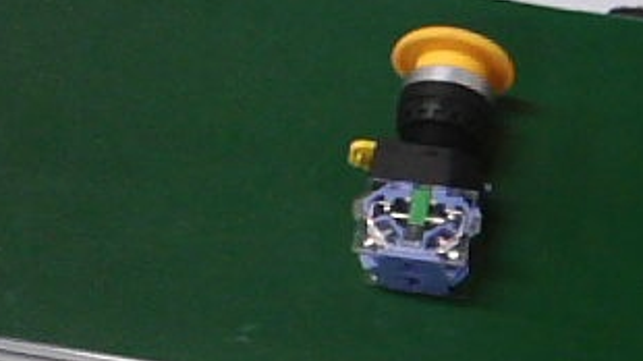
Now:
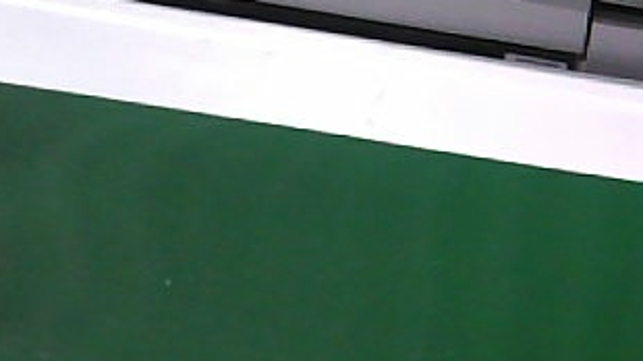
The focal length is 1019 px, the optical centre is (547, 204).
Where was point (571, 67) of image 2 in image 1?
out of view
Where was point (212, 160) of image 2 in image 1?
[174, 14]
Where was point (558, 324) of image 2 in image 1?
[583, 238]
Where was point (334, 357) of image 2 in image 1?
[324, 292]
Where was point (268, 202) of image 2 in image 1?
[242, 75]
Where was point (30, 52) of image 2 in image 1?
out of view
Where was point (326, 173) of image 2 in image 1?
[310, 28]
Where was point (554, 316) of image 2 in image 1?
[578, 227]
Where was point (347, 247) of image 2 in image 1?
[336, 138]
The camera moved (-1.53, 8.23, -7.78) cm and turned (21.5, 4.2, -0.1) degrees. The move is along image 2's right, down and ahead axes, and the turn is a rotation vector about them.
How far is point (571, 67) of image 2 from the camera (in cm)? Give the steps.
In image 1: out of view, so can't triangulate
Estimated depth ≈ 62.7 cm
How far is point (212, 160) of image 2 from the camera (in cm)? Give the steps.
In image 1: (174, 14)
Lens distortion: small
Corrected for the turn = (174, 14) rotated by (-21.5, -4.2, 0.1) degrees = (86, 400)
Shift in y = 400 - 160 = 240 px
Pixels from centre = 400 - 204 = 196 px
Depth = (focal length · move down - pixels from centre · move ahead) / shift = (1019 · 8.23 - 196 · (-7.78)) / 240 = (8386.37 - (-1524.88)) / 240 = 9911.25 / 240 = 41.3 cm
